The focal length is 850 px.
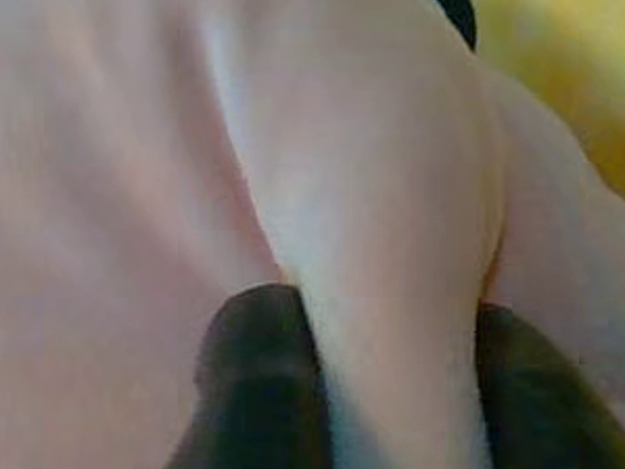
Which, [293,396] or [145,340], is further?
[145,340]

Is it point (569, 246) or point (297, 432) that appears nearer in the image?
point (297, 432)

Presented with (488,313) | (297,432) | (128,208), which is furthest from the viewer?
(128,208)

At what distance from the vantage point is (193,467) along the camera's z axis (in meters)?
0.067

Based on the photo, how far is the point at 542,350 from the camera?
0.271 ft

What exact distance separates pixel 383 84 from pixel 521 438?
0.052 meters

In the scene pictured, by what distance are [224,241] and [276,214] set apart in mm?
12

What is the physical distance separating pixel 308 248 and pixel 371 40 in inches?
1.43

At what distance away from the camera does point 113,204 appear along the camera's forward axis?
12.0 cm

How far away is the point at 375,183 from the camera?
0.096 meters

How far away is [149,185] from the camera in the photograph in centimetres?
11.8

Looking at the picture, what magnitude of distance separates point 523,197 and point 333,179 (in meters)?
0.035

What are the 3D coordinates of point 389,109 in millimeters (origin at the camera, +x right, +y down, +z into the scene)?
(9, -15, 104)

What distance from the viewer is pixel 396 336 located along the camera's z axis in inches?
3.13

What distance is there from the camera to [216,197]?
0.111 meters

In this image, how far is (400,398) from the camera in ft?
0.245

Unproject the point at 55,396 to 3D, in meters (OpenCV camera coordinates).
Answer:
(-0.033, 0.021, 0.107)

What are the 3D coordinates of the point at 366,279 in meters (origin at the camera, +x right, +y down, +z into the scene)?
(0.005, 0.005, 0.085)

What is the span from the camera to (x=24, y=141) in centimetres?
13.0

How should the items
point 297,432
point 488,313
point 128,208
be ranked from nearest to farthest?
point 297,432 < point 488,313 < point 128,208

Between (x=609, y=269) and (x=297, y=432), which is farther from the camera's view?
(x=609, y=269)
